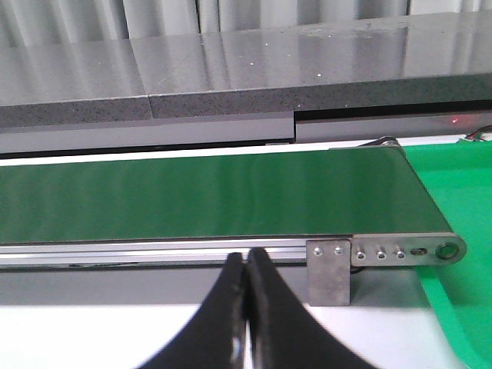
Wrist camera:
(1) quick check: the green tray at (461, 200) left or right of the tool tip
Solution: right
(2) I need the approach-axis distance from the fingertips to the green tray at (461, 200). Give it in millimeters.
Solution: 278 millimeters
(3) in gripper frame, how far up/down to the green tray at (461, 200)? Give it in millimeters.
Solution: down: 99 millimeters
